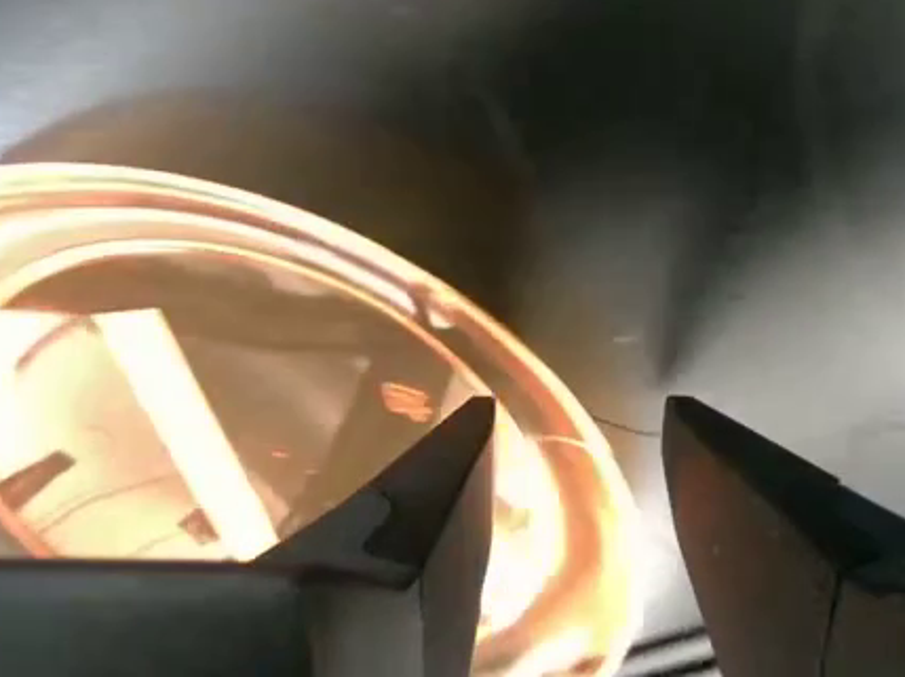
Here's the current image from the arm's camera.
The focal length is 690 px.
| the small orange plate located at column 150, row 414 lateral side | left |
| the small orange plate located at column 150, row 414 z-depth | 12.2 cm |
